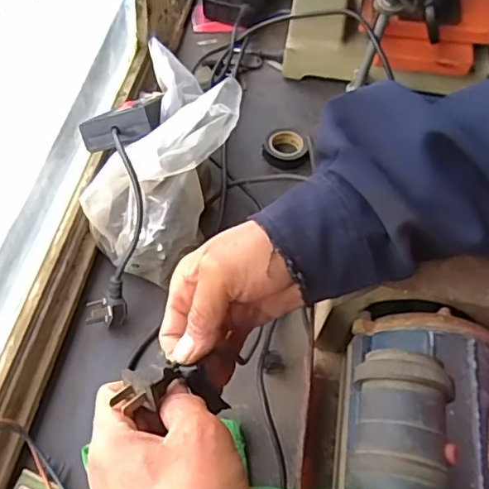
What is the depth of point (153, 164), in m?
0.449
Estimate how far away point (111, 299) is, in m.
0.479
